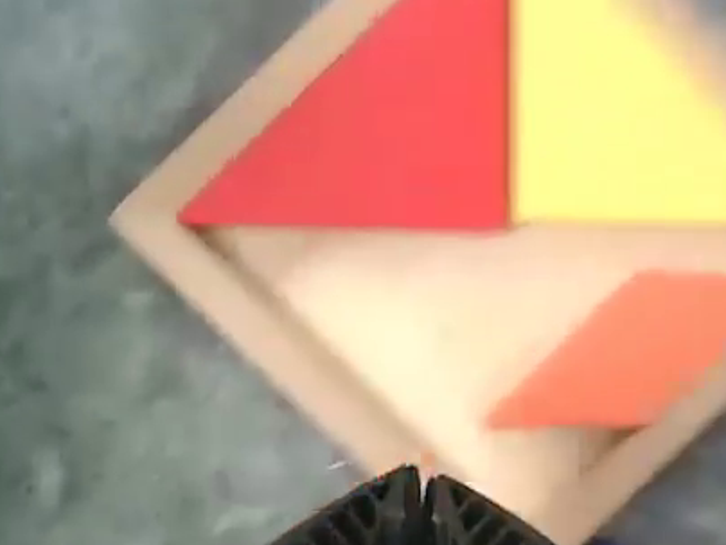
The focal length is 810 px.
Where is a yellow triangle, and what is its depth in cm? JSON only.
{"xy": [624, 116], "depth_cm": 17.8}
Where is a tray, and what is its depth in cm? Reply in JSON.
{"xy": [277, 330], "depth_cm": 17.8}
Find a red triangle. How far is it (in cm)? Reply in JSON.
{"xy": [381, 125], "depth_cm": 17.4}
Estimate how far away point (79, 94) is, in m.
0.177
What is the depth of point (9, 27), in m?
0.175
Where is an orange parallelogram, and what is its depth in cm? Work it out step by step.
Position in the image: (644, 349)
Edges: (595, 307), (678, 395)
Apparent size = sqrt((678 - 595)^2 + (395 - 307)^2) = 121 px
Real size ≈ 2.7 cm
Depth = focal length * real size / apparent size = 810 * 2.7 / 121 = 18.1 cm
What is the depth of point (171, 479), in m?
0.188
